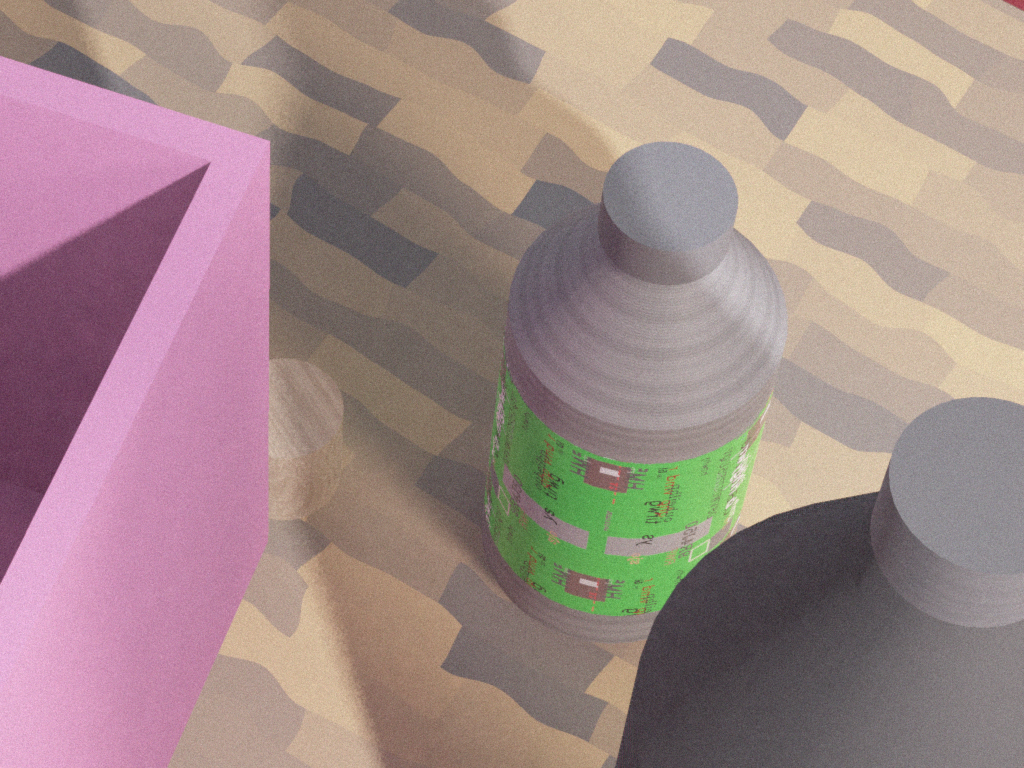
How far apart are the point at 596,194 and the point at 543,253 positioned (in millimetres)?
153

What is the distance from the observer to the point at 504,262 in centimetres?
83.2

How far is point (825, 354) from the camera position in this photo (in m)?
0.823

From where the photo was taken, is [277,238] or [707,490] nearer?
[707,490]

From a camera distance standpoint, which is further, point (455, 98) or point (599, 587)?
point (455, 98)

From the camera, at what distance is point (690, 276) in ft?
2.179

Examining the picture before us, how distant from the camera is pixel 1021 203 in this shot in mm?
855

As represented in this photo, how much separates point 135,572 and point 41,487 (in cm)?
14.2

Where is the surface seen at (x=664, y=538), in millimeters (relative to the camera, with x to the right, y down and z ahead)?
(37, 37, 727)

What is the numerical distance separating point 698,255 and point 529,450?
0.080 m

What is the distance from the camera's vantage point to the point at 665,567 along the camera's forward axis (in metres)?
0.740

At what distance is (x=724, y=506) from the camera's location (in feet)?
2.398

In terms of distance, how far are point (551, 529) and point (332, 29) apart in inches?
8.12

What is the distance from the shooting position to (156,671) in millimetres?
694

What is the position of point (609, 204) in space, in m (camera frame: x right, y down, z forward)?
(0.021, -0.039, 0.660)

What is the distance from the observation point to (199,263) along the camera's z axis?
0.618 meters

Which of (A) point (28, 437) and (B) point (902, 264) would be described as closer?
(A) point (28, 437)
